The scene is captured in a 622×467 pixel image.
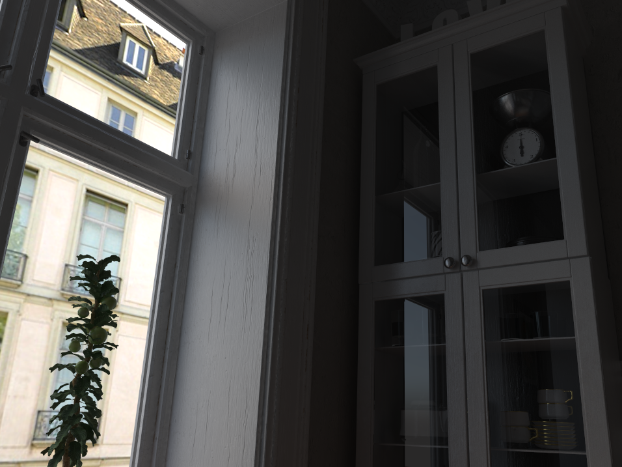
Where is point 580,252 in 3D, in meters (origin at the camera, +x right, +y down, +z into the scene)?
(0.81, 0.06, 1.68)

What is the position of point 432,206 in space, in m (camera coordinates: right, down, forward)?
(0.44, -0.10, 2.04)

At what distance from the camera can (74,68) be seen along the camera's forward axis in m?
6.03

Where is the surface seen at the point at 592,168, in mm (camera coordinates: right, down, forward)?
(993, -230, 1988)

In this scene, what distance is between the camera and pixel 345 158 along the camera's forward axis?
7.58 ft

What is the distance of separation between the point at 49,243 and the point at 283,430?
450 cm

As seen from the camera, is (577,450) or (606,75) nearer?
(577,450)

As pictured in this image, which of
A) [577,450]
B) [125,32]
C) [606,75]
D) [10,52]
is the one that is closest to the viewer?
[577,450]

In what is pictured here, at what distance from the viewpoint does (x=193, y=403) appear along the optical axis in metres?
1.83

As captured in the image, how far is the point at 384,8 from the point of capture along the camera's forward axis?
2.79 meters

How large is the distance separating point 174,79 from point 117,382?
3610 mm

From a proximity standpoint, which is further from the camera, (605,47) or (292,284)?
(605,47)

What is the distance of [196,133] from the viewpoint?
2.18 meters

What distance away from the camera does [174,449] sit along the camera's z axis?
1.82m

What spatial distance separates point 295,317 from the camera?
184cm

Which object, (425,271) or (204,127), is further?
(204,127)

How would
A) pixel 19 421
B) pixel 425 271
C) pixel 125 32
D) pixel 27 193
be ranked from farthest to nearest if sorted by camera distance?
pixel 125 32, pixel 27 193, pixel 19 421, pixel 425 271

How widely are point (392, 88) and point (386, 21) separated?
0.68m

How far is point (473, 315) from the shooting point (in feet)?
5.99

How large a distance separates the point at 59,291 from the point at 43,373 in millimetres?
751

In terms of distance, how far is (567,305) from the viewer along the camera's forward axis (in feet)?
5.49

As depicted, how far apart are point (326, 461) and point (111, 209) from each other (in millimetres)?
4826

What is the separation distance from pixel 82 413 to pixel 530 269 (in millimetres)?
1351
